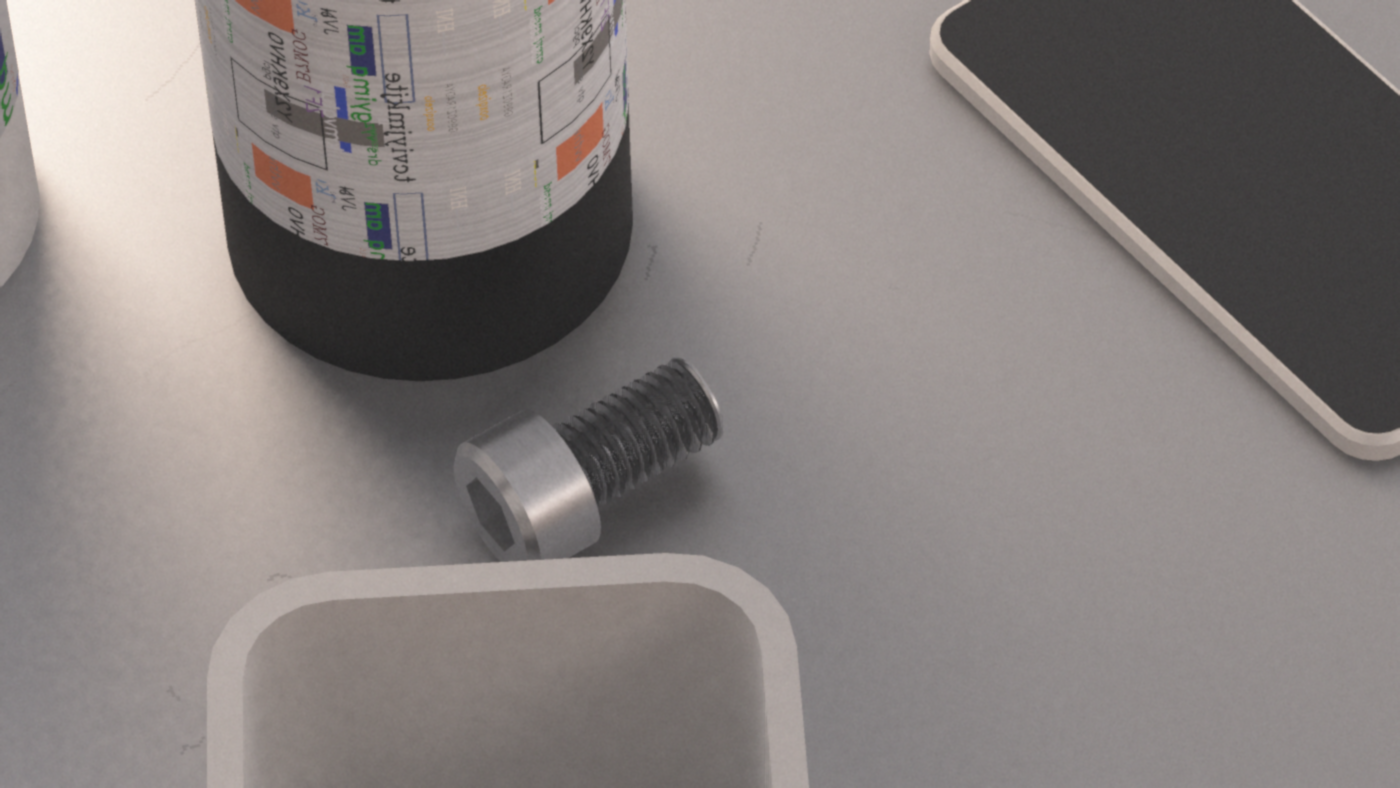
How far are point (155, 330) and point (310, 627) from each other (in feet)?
0.539

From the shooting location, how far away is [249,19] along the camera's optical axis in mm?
1049

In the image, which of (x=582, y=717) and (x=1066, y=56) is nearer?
(x=582, y=717)

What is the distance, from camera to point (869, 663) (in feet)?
3.526

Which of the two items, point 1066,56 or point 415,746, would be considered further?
point 1066,56

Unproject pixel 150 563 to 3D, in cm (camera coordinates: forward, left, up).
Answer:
(109.3, 11.3, -3.5)

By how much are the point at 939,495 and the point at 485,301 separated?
10.3cm

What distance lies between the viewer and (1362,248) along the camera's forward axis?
1.130 metres

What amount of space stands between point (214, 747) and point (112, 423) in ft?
0.562

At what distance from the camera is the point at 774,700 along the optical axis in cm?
96.3

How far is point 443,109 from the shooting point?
1.055 m

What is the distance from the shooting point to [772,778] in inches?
37.49

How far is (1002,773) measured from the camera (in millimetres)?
1058

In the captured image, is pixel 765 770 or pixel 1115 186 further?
pixel 1115 186

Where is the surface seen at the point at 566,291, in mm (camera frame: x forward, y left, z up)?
(1118, 28, 22)

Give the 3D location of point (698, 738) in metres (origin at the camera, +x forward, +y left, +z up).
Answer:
(1.019, 0.000, -0.066)

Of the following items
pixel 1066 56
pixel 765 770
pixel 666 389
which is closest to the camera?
pixel 765 770

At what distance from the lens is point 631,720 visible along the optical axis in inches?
39.93

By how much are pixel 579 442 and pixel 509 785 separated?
8.4cm

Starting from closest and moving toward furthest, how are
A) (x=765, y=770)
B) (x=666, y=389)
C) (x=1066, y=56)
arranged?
1. (x=765, y=770)
2. (x=666, y=389)
3. (x=1066, y=56)

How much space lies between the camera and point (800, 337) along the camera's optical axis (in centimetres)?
112.7

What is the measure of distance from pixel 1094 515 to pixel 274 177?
0.599ft

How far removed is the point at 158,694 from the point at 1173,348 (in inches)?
8.94
